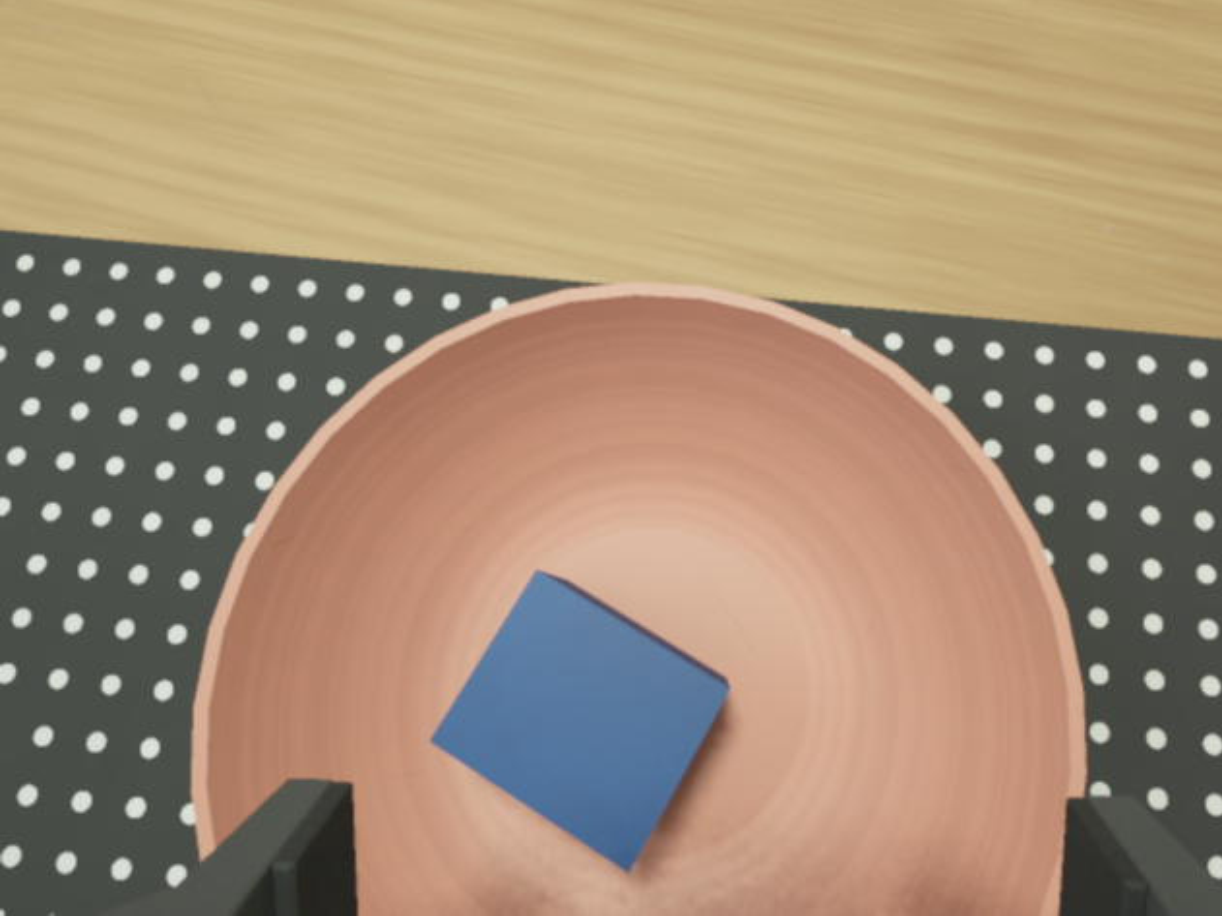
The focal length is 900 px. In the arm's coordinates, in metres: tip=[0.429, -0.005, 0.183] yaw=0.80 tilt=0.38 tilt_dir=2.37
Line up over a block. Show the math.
Block: pixel (583, 715)
Spot straight below the gripper: (708, 738)
Gap right in the picture ≈ -0.025 m
Gap up in the picture ≈ 0.008 m
Picture right, in the arm's axes = (cos(yaw), sin(yaw)) = (cos(0.80), sin(0.80)) = (0.697, 0.717)
Picture up, in the arm's axes = (-sin(yaw), cos(yaw)) = (-0.717, 0.697)
Move = gap right * picture right + gap up * picture up = -0.025 * (0.697, 0.717) + 0.008 * (-0.717, 0.697) = (-0.023, -0.012) m
New position = tip + move = (0.429, -0.005) + (-0.023, -0.012) = (0.406, -0.017) m
Distance to move = sqrt((-0.023)^2 + (-0.012)^2) = 0.026 m
Lined up already (within 0.02 m)? 0.026 >= 0.02, so no
